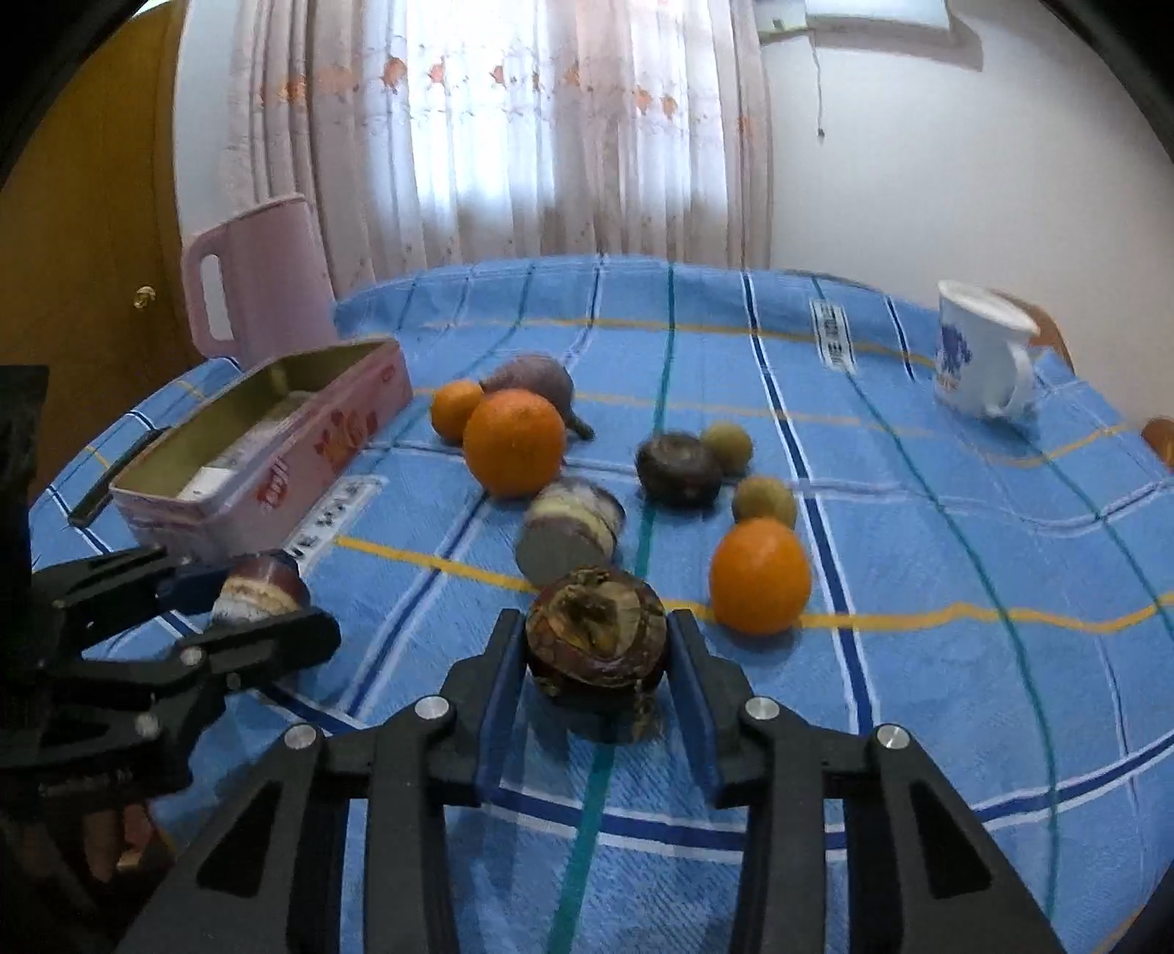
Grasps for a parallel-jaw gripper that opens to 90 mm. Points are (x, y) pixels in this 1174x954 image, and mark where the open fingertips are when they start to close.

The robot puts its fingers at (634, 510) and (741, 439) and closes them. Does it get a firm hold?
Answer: Yes

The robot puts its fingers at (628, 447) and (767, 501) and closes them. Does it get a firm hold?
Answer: No

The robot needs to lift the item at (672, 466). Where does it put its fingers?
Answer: [[614, 466], [771, 478]]

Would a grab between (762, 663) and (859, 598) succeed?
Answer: No

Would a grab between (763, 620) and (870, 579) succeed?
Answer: No

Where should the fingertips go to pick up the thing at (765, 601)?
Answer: [[677, 571], [831, 619]]

